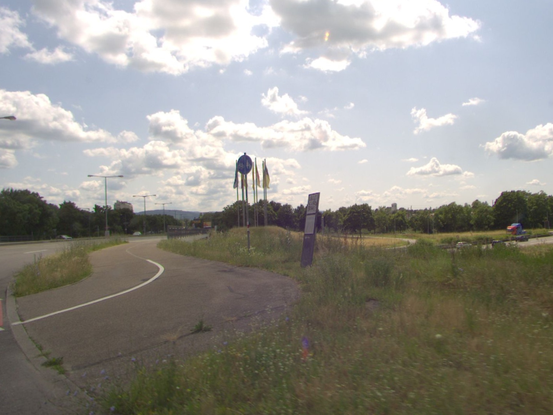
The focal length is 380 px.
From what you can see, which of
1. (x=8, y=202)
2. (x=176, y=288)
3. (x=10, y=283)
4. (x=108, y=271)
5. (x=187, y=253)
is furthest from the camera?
(x=8, y=202)

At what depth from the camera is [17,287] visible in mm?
9083

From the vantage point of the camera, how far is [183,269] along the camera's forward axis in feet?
37.3

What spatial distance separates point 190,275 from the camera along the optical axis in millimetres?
10104

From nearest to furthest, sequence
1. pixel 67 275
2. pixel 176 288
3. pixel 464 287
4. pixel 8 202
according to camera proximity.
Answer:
pixel 464 287 → pixel 176 288 → pixel 67 275 → pixel 8 202

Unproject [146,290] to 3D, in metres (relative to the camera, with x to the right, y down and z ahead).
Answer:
(-2.74, 1.70, 8.35)

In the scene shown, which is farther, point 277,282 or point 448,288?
point 277,282

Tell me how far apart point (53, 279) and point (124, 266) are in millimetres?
2817

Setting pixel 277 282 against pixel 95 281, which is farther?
pixel 95 281

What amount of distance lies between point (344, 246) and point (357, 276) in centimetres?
571

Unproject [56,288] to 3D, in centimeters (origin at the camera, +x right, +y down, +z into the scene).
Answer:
(-507, 182, 932)

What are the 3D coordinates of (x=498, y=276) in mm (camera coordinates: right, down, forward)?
(3877, 1157, 6354)

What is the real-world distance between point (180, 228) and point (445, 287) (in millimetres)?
31395

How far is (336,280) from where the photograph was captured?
6.60 m

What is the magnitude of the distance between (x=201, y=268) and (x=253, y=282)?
129 inches

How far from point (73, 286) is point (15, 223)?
72.3 metres

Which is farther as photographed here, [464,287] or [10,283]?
[10,283]

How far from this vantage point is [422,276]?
24.9 ft

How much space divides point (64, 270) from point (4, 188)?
81.4 metres

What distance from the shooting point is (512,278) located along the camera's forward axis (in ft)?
19.1

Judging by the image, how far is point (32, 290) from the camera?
913 centimetres

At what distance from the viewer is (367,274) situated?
295 inches

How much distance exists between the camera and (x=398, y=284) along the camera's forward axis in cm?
678
